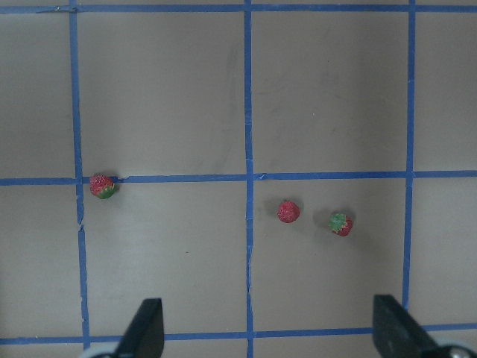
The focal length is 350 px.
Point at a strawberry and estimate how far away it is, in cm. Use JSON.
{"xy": [103, 186], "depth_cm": 46.7}
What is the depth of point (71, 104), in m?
0.484
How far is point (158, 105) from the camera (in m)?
0.488
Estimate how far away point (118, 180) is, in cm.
49.5
